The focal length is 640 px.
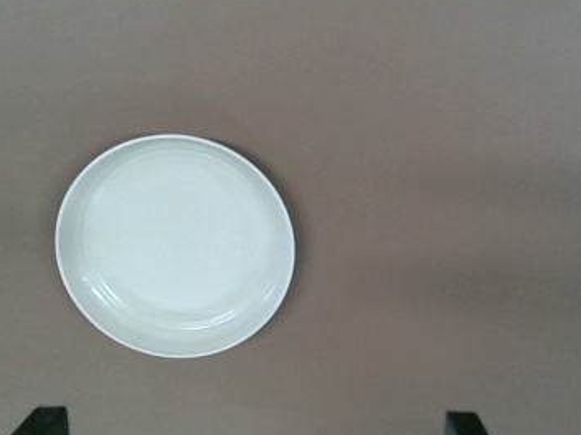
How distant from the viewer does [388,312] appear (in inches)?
22.65

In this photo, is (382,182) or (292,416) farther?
(292,416)

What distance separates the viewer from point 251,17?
49.9cm

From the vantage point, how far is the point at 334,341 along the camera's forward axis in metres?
0.586

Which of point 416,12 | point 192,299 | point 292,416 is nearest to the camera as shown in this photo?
point 416,12

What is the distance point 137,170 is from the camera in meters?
0.534

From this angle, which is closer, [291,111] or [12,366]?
[291,111]

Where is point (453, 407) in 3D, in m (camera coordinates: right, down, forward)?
(0.154, 0.180, 0.604)

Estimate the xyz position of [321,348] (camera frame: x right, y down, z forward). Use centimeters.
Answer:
(2.8, 12.0, 58.8)

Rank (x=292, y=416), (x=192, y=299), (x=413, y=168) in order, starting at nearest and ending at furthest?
(x=413, y=168)
(x=192, y=299)
(x=292, y=416)

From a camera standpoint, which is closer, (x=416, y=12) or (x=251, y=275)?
(x=416, y=12)

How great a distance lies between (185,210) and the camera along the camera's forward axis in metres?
0.545

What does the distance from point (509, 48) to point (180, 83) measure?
10.45 inches

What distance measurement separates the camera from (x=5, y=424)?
62.2 centimetres

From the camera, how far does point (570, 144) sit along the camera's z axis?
524mm

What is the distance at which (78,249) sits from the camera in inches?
21.70

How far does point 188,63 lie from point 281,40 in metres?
0.077

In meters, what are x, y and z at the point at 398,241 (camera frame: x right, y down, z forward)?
(0.094, 0.020, 0.554)

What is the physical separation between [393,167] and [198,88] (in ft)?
0.569

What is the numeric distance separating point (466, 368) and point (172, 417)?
280mm

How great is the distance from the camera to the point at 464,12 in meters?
0.493

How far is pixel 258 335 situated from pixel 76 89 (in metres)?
0.265

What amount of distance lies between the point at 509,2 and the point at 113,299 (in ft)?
1.360
